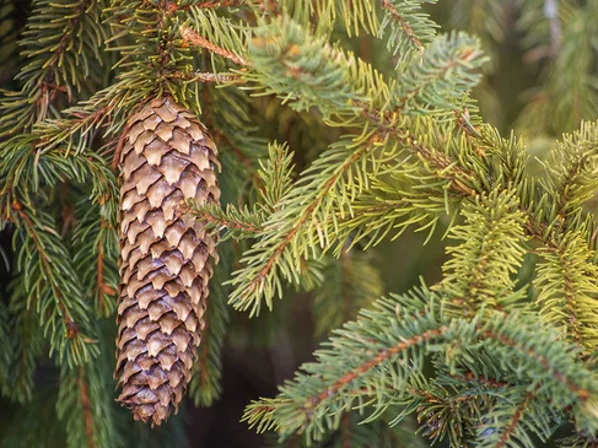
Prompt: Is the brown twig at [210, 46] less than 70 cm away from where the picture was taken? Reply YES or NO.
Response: YES

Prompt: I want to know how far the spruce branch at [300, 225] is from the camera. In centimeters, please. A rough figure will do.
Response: 35 cm

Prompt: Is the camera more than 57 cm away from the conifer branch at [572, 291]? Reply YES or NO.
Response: NO

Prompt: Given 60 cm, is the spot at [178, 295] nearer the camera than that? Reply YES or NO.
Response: YES

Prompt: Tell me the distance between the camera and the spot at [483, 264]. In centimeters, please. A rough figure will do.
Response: 34 cm

